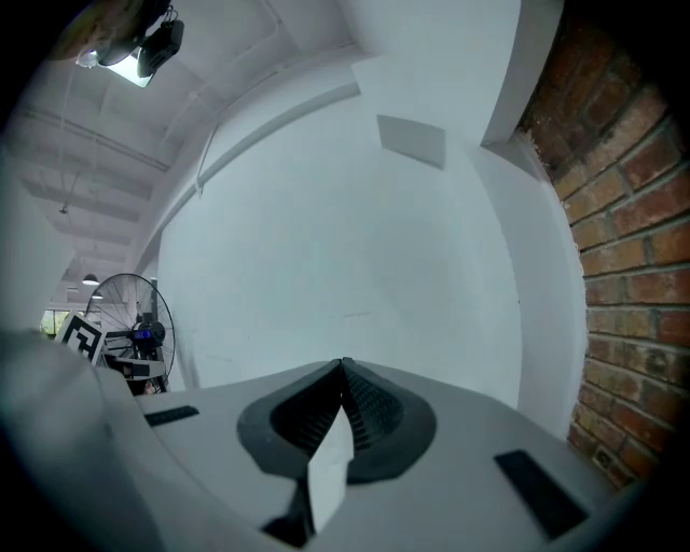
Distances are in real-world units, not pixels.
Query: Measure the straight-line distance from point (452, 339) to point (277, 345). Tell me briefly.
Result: About 56.0 centimetres.
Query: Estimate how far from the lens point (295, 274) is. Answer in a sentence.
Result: Point (295, 274) sits about 54.1 centimetres away.
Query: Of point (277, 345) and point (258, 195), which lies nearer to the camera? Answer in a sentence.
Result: The nearer one is point (277, 345).
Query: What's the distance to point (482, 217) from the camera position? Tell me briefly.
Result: Maybe 28.5 centimetres.
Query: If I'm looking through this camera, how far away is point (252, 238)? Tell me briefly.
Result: Around 62.6 centimetres.
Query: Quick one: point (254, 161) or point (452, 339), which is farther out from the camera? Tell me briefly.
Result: Probably point (254, 161).
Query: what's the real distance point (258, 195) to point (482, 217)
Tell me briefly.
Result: Best guess: 82.7 centimetres.
